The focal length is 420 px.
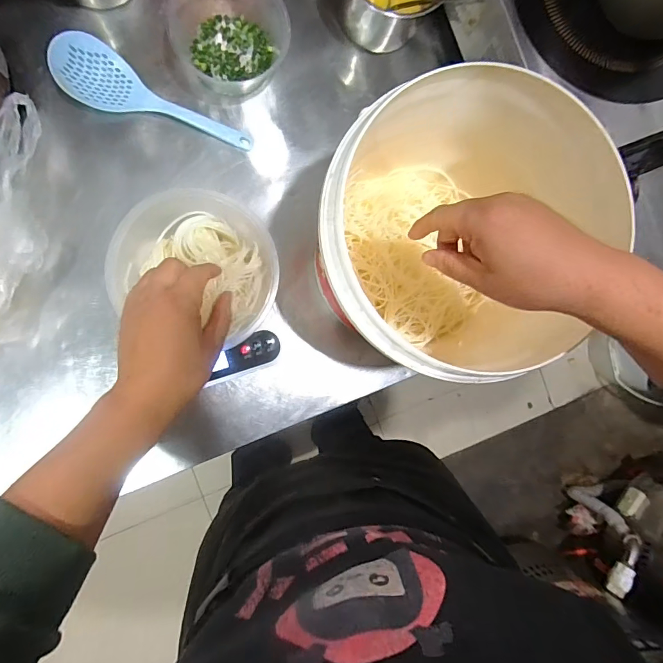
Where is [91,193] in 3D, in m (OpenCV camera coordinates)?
(-0.311, -0.179, 0.522)

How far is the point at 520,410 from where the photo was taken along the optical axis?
4.799ft

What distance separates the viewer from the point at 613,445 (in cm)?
152.5

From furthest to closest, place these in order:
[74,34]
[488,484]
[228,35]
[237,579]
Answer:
[488,484], [228,35], [74,34], [237,579]

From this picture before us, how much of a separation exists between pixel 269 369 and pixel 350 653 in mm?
372

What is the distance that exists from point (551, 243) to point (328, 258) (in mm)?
161

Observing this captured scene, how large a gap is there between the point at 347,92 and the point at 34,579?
614 millimetres

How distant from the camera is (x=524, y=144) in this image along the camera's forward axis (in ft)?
1.40

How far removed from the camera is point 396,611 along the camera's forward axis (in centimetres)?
24.1

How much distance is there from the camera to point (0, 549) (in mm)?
254

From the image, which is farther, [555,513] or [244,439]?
[555,513]

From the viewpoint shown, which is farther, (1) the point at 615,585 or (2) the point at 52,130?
(1) the point at 615,585

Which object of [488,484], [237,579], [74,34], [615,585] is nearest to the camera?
[237,579]

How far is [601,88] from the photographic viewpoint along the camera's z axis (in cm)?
52.4

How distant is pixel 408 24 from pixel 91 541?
0.68 meters

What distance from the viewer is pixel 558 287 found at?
0.948 feet

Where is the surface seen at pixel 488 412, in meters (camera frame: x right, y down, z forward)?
(0.514, 0.264, 1.440)

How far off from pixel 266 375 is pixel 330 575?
30.5 cm

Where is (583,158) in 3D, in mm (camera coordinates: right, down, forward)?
(228, -159, 388)

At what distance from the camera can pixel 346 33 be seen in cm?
57.3

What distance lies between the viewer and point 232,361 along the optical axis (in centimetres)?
53.0

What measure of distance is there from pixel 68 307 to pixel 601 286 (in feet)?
1.84

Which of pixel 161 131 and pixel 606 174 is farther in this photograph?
pixel 161 131
